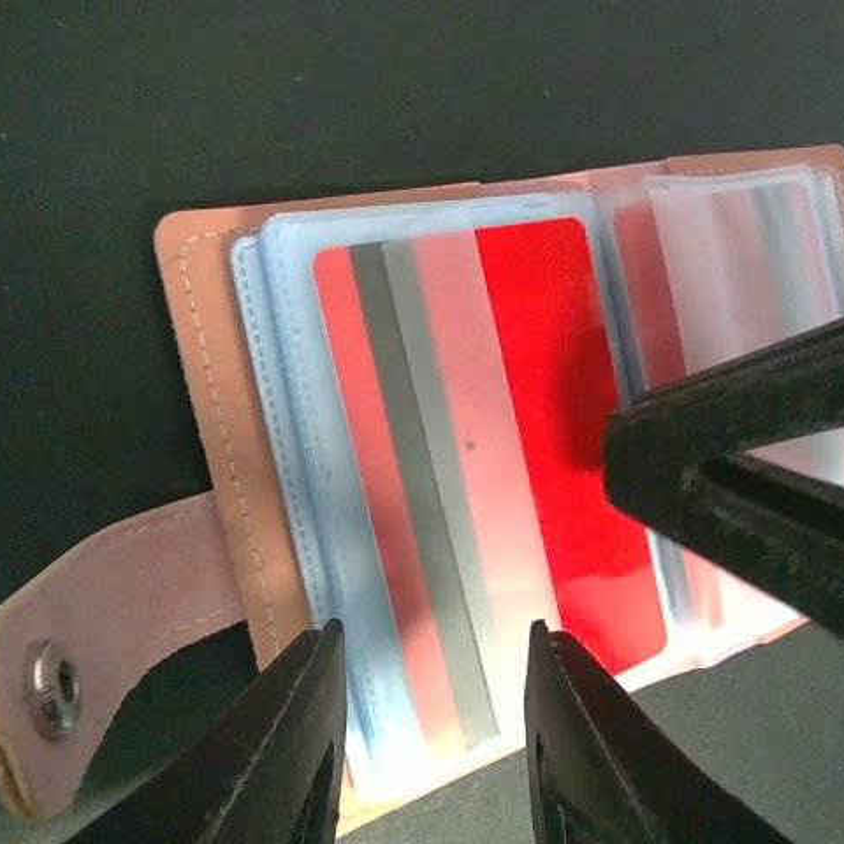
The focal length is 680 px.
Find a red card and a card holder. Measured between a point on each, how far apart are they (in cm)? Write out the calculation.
Red card: pixel (545, 352), depth ≈ 13.0 cm
Card holder: pixel (203, 334), depth ≈ 11.4 cm
Gap across the image ≈ 6.1 cm
Depth gap = 13.0 - 11.4 = 1.6 cm
Total distance = √(gap across the image² + depth gap²) = √(6.1² + 1.6²) = 6.3 cm
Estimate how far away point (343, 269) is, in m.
0.115
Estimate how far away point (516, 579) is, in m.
0.126
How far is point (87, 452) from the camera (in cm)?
11.0
